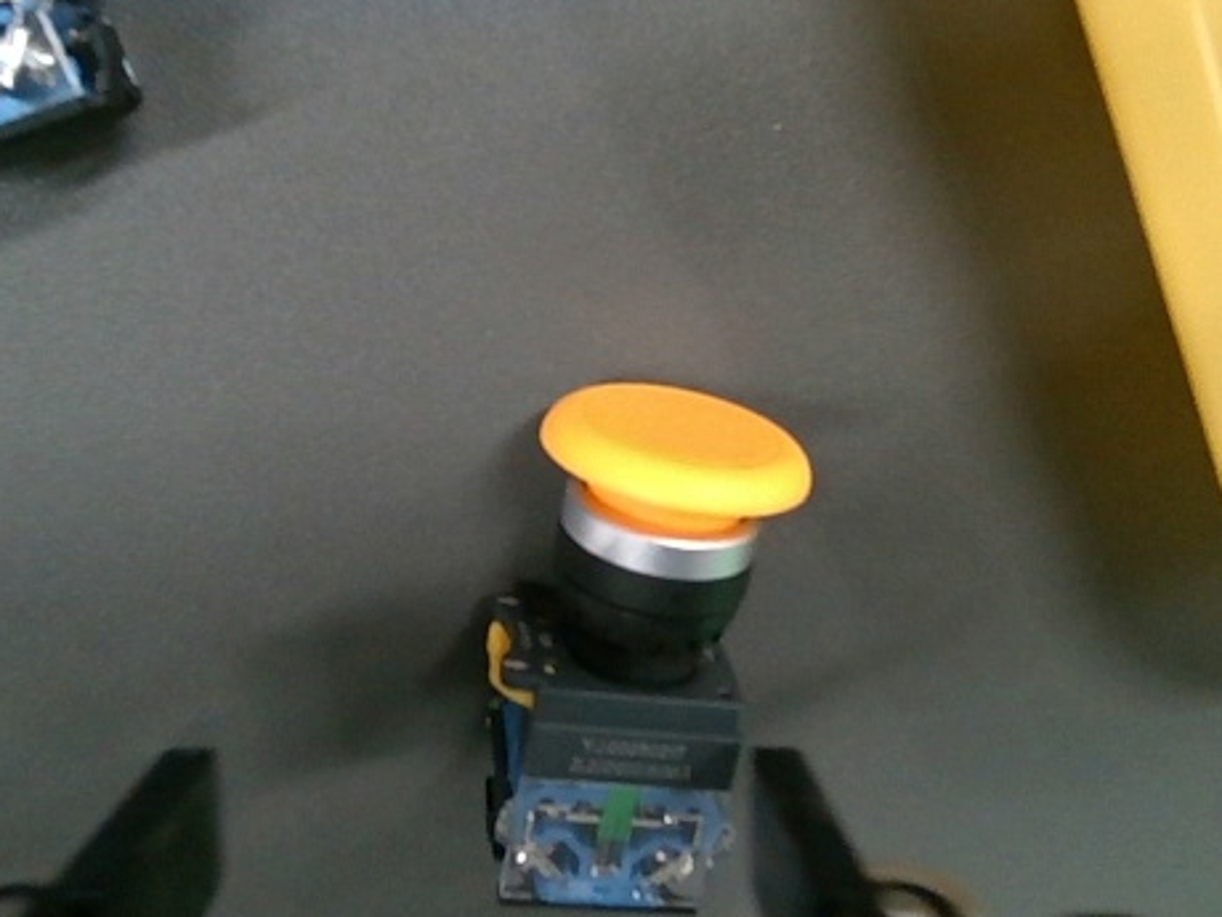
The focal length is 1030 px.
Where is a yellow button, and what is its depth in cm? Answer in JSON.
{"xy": [678, 461], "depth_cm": 14.1}
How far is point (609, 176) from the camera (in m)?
0.156
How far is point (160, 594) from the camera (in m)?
0.166
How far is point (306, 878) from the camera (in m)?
0.186
